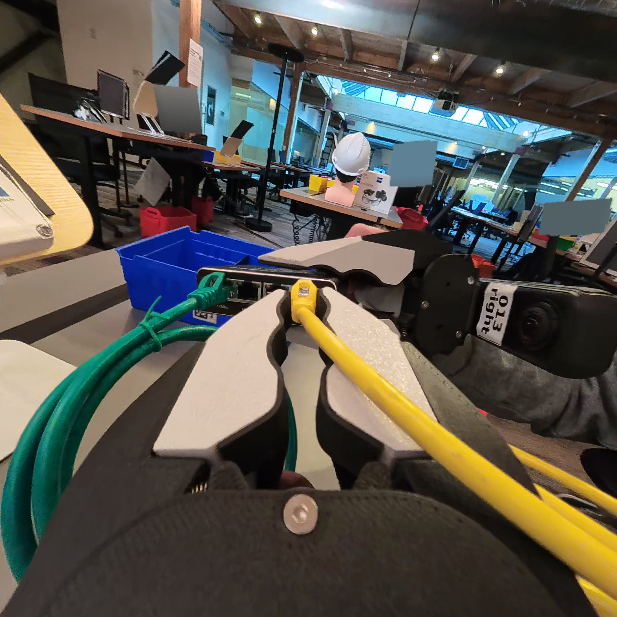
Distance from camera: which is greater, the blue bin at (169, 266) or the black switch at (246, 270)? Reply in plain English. The blue bin, it's more distant.
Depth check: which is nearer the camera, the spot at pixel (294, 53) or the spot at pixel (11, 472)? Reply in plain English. The spot at pixel (11, 472) is closer to the camera.
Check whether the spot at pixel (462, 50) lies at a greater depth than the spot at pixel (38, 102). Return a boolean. true
